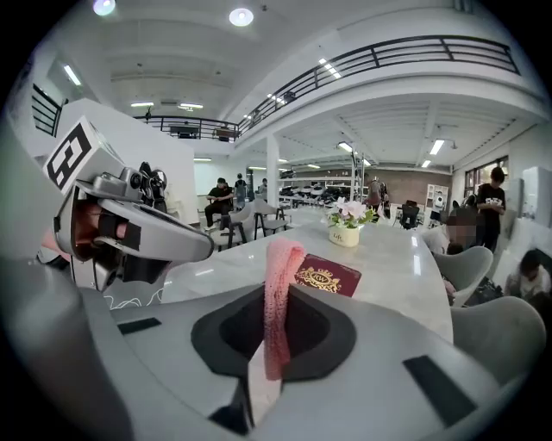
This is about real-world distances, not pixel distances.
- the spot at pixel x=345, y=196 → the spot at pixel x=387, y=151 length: 3.87 meters.
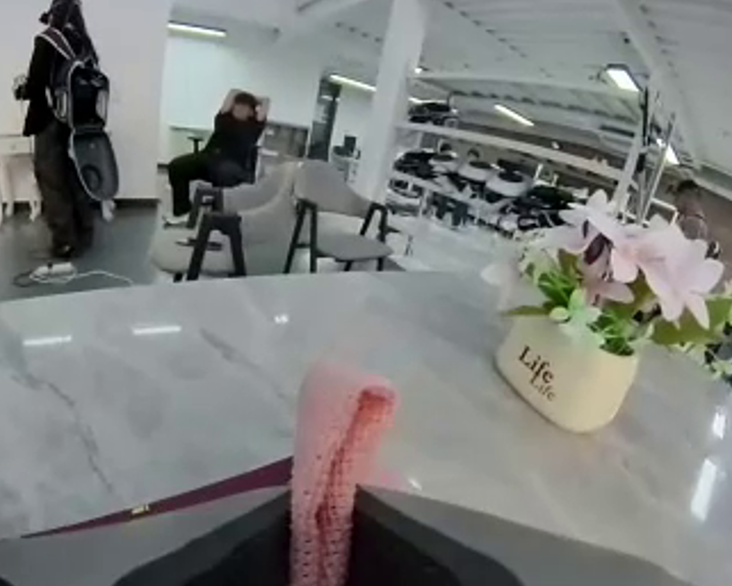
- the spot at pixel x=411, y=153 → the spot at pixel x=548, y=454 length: 3.10 meters.
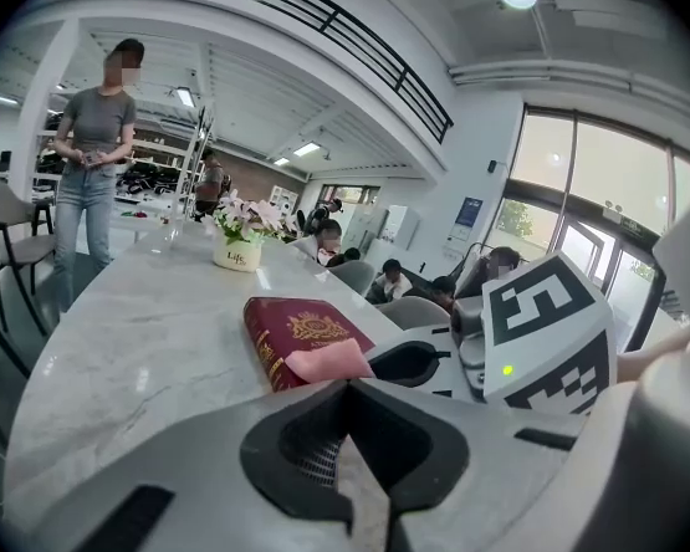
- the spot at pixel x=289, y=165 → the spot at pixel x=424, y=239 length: 4.65 meters.
